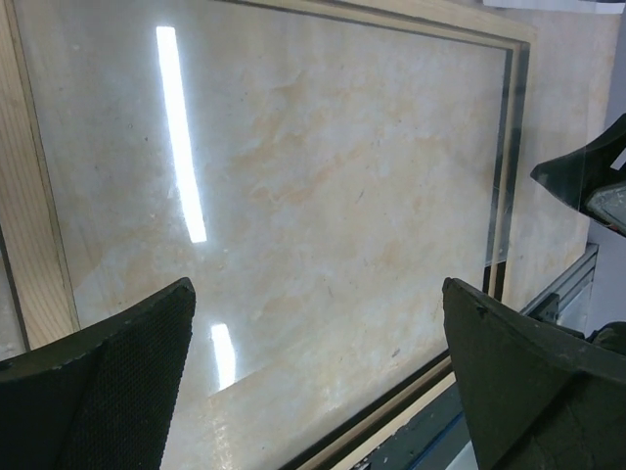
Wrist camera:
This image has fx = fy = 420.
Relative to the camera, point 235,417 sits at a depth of 26 centimetres.
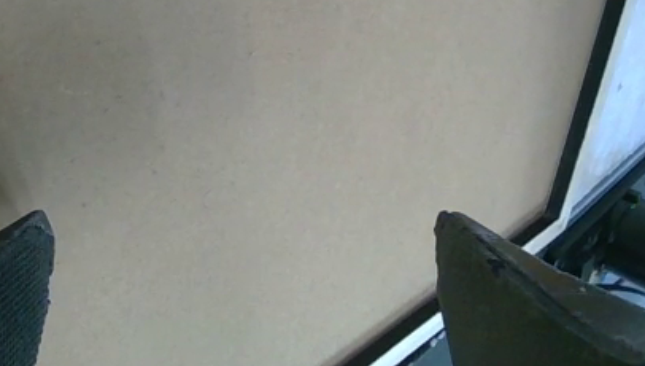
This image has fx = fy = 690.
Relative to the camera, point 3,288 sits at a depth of 11 centimetres.
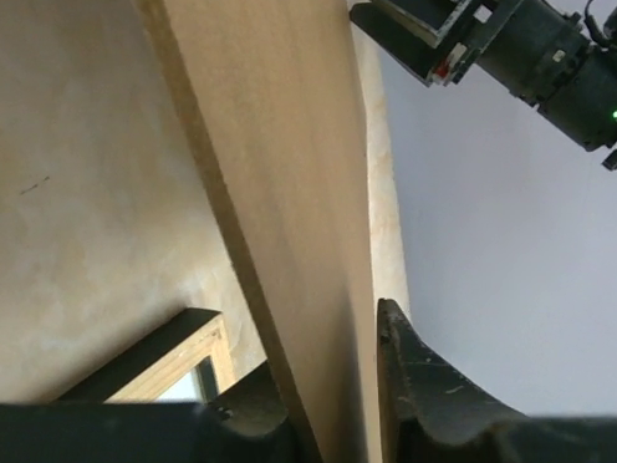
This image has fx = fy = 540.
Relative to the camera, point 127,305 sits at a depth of 23 centimetres.
